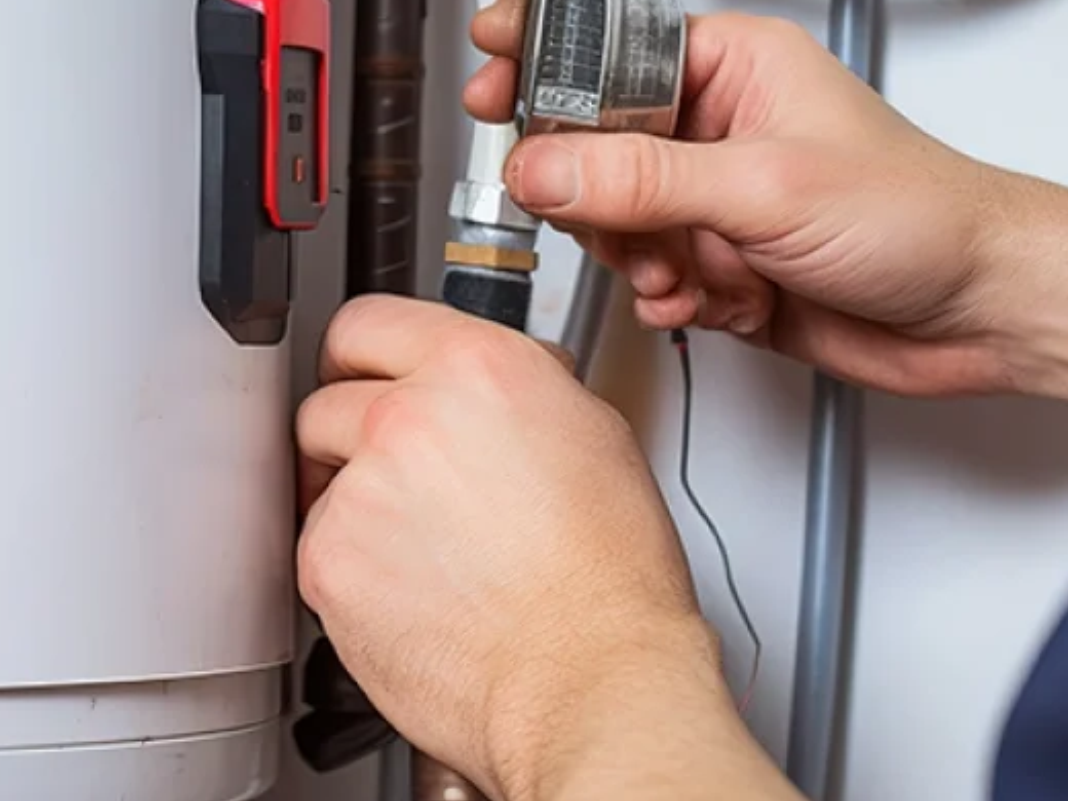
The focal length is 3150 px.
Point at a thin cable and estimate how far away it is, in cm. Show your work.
Pixel: (709, 520)
Edges: (672, 333), (752, 703)
Size in the image = √((752 − 672)² + (703 − 333)²) = 379 px
True size ≈ 10.8 cm
Distance from the camera = focal length × true size ÷ size in the image = 3150 × 10.8 ÷ 379 = 89.8 cm
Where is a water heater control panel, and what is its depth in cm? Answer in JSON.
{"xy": [261, 136], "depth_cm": 74.4}
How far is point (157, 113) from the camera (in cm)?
72.7
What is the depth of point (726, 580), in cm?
90.5
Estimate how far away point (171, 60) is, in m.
0.73
